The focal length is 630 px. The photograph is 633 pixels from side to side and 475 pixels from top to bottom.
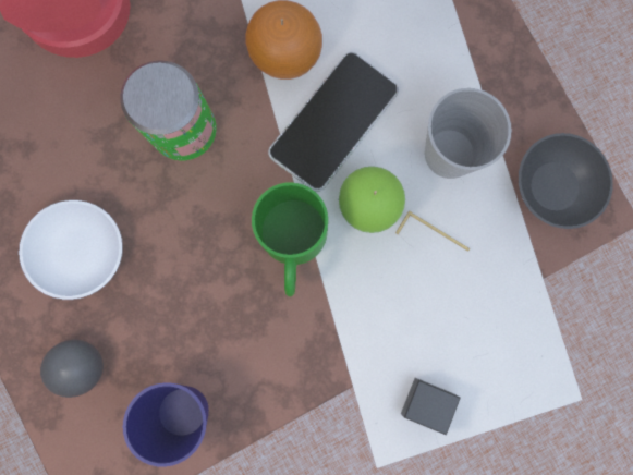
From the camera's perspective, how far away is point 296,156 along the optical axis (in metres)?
0.709

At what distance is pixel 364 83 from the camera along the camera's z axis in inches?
28.31

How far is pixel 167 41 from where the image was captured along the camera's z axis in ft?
2.412

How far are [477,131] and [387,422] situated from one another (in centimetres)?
33.7

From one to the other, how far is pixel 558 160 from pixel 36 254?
58.7cm

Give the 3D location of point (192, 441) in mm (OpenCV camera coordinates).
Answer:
(-123, 203, 638)

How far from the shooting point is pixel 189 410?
0.681m

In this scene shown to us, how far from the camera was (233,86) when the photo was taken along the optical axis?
728 mm

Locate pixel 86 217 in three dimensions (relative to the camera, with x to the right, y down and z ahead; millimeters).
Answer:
(-246, -22, 699)

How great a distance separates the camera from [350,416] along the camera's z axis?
1.586m

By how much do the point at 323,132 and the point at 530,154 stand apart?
236 mm

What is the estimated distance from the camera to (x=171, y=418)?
2.230ft

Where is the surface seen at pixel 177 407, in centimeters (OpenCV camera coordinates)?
(-14.7, 18.1, 68.1)

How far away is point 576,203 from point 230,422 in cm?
46.0

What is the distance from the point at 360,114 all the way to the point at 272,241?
0.175 m

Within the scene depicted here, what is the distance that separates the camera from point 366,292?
69.8 cm

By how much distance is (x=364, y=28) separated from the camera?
28.97 inches
